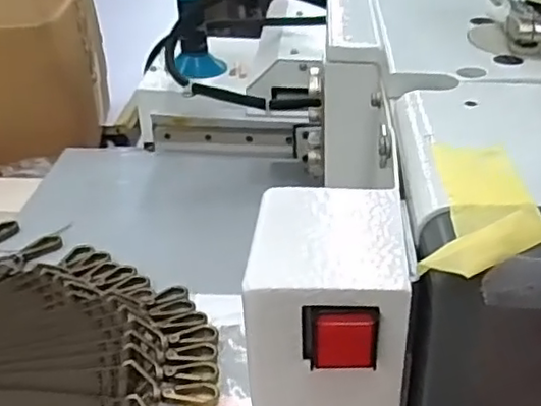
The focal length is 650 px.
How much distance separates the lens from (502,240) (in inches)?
6.05

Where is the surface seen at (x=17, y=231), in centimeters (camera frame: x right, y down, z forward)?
(-22.8, 2.8, 63.8)

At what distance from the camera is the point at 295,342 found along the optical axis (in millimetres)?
172

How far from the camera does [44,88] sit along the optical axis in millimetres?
754

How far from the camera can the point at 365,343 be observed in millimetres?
165

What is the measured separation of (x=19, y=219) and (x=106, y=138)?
0.33 metres

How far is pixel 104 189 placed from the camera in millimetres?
690

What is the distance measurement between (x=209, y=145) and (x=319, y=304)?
1.727 ft

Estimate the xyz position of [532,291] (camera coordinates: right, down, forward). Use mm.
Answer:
(66, 22, 156)

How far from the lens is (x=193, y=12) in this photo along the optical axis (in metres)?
0.77

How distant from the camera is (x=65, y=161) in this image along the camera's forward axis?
2.443 ft

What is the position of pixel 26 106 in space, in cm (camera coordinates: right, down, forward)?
(-26.0, -10.4, 76.3)

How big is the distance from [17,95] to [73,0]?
0.15m

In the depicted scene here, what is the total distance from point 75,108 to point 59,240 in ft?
0.74

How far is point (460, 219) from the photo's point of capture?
0.556 feet

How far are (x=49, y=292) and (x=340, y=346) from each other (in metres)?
0.41

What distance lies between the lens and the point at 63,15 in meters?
0.78
